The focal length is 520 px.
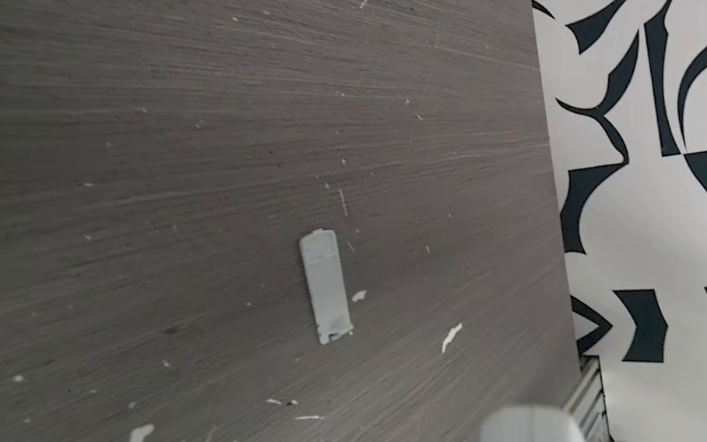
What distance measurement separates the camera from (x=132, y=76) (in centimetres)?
26.6

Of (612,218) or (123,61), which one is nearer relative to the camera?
(123,61)

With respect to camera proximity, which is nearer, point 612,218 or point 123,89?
point 123,89

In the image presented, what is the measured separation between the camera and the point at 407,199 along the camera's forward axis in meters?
0.40

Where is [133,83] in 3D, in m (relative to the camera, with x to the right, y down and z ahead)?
(-0.088, -0.056, 0.266)

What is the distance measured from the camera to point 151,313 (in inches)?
10.39

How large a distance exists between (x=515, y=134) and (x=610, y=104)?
18.5cm

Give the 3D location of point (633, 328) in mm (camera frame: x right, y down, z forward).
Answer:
(380, 141, 648)

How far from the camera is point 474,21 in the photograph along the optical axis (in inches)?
19.76

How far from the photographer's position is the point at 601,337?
2.235 feet

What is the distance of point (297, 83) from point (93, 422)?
0.18 m

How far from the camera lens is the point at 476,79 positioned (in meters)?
0.49

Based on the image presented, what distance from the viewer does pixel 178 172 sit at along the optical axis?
10.93 inches

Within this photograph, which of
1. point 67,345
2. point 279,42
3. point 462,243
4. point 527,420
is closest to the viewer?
point 527,420

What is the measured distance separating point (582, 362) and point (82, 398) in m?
0.63

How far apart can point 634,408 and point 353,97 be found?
0.59 meters

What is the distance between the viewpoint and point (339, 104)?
355 mm

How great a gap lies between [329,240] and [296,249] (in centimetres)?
2.2

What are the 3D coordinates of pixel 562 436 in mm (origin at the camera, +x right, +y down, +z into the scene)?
(31, 31, 75)

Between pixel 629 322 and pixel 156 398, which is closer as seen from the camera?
pixel 156 398

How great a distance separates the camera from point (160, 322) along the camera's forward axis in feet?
0.87

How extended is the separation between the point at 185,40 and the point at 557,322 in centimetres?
48.6

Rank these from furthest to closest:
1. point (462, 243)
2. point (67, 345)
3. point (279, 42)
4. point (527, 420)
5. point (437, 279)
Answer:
point (462, 243) → point (437, 279) → point (279, 42) → point (67, 345) → point (527, 420)
